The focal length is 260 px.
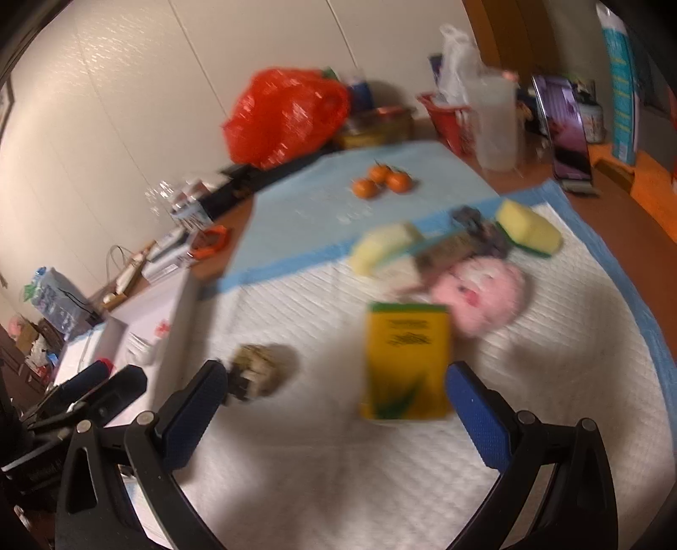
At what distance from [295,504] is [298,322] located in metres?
0.166

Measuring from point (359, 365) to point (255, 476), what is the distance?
0.125 meters

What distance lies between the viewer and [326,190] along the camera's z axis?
440mm

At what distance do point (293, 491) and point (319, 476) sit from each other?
2.4 centimetres

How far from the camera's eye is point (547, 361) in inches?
5.43

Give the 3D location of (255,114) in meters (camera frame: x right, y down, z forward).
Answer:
(-0.161, -0.340, 0.419)

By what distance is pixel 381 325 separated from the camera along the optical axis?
0.154 metres

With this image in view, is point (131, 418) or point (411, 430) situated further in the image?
point (131, 418)

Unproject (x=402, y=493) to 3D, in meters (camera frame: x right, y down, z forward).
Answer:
(0.041, 0.130, 0.121)

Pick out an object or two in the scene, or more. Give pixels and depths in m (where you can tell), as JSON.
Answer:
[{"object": "clear jug", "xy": [495, 123]}, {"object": "pink plush", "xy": [487, 296], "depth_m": 0.151}, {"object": "yellow carton", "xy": [406, 360], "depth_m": 0.141}, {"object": "rope ring", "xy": [258, 370]}]

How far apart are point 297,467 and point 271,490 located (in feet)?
0.098

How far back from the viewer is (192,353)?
273 millimetres

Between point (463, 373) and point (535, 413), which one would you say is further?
point (535, 413)

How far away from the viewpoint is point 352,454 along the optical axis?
0.494 feet

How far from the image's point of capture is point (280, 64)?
505 mm

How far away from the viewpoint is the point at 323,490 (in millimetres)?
137

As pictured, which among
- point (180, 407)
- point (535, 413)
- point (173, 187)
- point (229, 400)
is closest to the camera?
point (180, 407)

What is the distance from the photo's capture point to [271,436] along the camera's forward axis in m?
0.177
